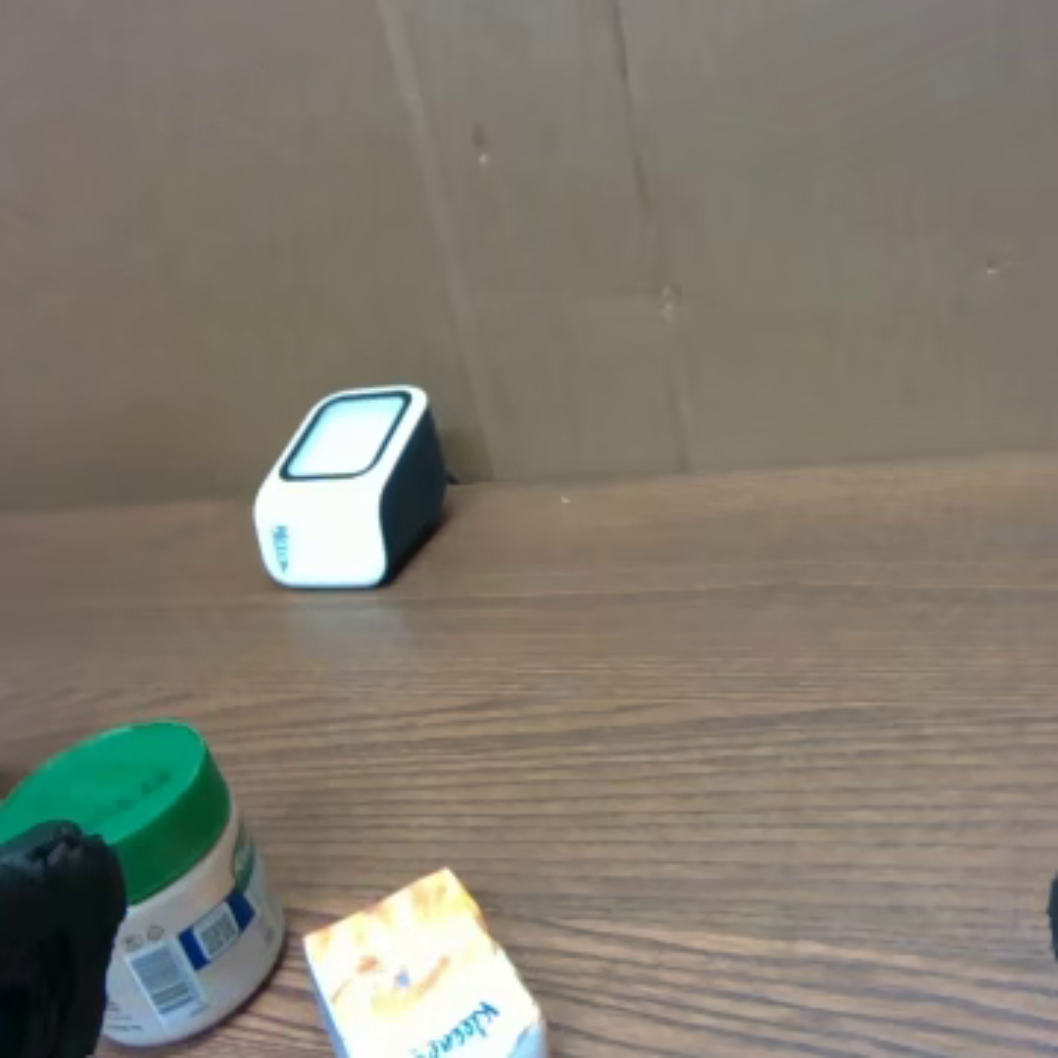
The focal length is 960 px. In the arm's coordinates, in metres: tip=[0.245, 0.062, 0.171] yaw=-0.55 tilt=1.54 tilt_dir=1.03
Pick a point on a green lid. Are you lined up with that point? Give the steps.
Green lid: at (130, 783)
Going straight down, the gripper lands: below the picture
Offset right in the picture ≈ -0.170 m
Offset up in the picture ≈ 0.160 m
Picture right, in the arm's axes = (cos(yaw), sin(yaw)) = (cos(-0.55), sin(-0.55)) = (0.853, -0.523)
Picture up, in the arm's axes = (-sin(yaw), cos(yaw)) = (0.523, 0.853)
Move = offset right × picture right + offset up × picture up = -0.170 × (0.853, -0.523) + 0.160 × (0.523, 0.853) = (-0.061, 0.225) m
New position = tip + move = (0.245, 0.062) + (-0.061, 0.225) = (0.184, 0.287) m
Length of the move = √((-0.061)² + 0.225²) = 0.233 m
Lined up (within 0.02 m)? 0.233 ≥ 0.02, so no
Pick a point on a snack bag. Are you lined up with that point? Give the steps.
Snack bag: at (424, 997)
Going straight down, the gripper lands: below the picture
Offset right in the picture ≈ -0.081 m
Offset up in the picture ≈ 0.115 m
Picture right, in the arm's axes = (cos(yaw), sin(yaw)) = (cos(-0.55), sin(-0.55)) = (0.853, -0.523)
Picture up, in the arm's axes = (-sin(yaw), cos(yaw)) = (0.523, 0.853)
Move = offset right × picture right + offset up × picture up = -0.081 × (0.853, -0.523) + 0.115 × (0.523, 0.853) = (-0.009, 0.140) m
New position = tip + move = (0.245, 0.062) + (-0.009, 0.140) = (0.236, 0.202) m
Length of the move = √((-0.009)² + 0.140²) = 0.140 m
Lined up (within 0.02 m)? 0.140 ≥ 0.02, so no
